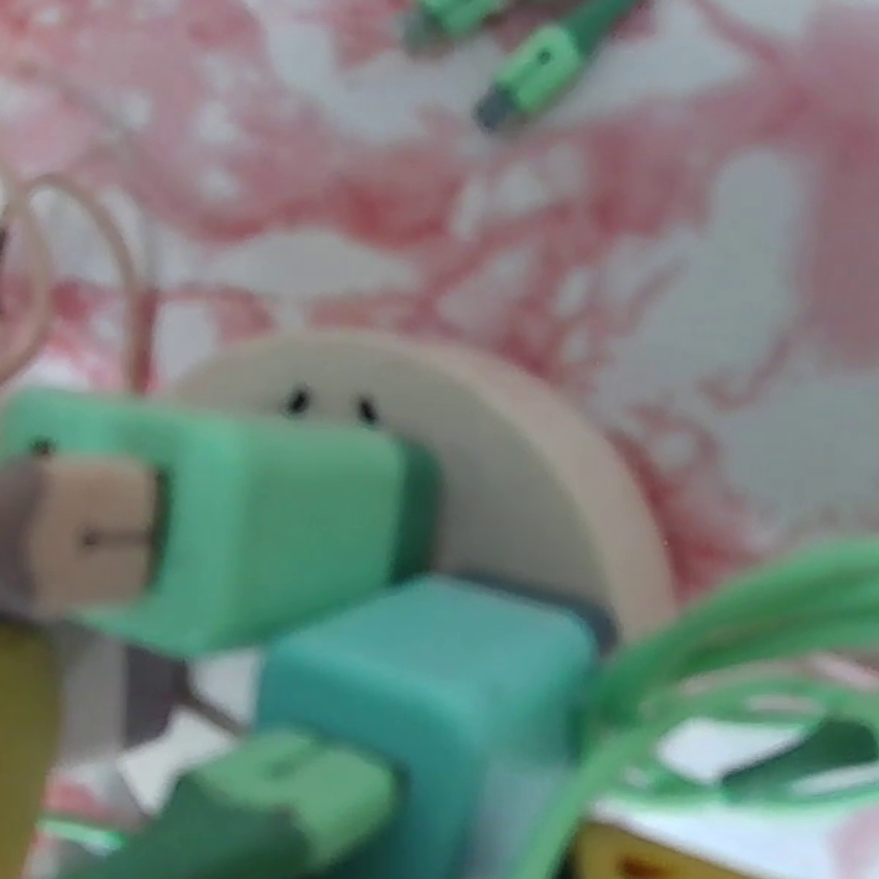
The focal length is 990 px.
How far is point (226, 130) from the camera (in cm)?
19.0
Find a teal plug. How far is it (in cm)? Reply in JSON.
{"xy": [424, 736], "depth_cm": 8.8}
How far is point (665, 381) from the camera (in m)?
0.15
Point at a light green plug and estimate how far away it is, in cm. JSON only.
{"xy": [245, 515], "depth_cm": 10.6}
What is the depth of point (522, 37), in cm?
16.0
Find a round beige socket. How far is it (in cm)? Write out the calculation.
Pixel: (424, 412)
Endpoints: (270, 336), (675, 593)
Apparent size = √((675 - 270)² + (593 - 336)²) = 480 px
Real size ≈ 7.0 cm
Depth = focal length · real size / apparent size = 990 · 7.0 / 480 = 14.4 cm
